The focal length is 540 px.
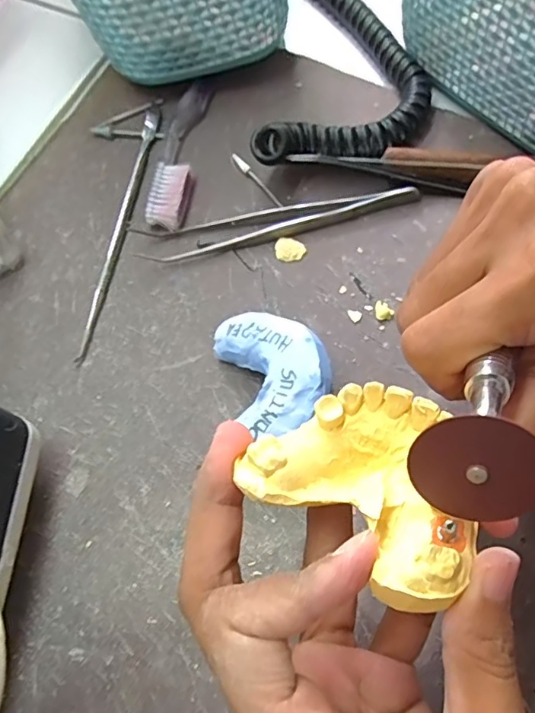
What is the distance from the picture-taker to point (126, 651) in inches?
8.48

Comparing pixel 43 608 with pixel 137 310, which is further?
pixel 137 310

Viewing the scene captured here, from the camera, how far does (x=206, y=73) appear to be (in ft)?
1.093

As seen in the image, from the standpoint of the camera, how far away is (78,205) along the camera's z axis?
32.4 cm

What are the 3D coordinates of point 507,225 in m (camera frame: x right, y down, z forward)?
(0.071, -0.037, 0.158)

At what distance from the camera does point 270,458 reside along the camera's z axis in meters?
0.152

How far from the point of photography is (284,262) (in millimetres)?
290

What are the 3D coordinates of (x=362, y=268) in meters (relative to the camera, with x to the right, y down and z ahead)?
(0.050, -0.043, 0.283)

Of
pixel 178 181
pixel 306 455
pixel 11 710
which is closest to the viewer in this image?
pixel 306 455

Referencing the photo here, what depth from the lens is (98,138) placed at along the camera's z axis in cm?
34.0

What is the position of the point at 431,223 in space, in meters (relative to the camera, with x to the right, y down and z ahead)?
(0.088, -0.068, 0.290)

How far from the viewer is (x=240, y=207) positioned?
30.9cm

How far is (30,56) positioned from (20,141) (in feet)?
0.217

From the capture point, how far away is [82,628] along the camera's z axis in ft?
0.727

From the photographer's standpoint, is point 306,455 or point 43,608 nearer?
point 306,455

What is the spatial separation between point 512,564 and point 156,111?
0.313m

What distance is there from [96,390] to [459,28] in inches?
9.89

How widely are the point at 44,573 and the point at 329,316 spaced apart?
17.3cm

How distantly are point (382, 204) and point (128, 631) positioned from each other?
238mm

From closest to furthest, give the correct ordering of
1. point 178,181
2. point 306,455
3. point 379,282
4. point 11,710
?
point 306,455
point 11,710
point 379,282
point 178,181

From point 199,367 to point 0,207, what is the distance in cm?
14.6

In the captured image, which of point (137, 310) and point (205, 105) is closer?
point (137, 310)

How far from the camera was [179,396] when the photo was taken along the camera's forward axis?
0.869 feet
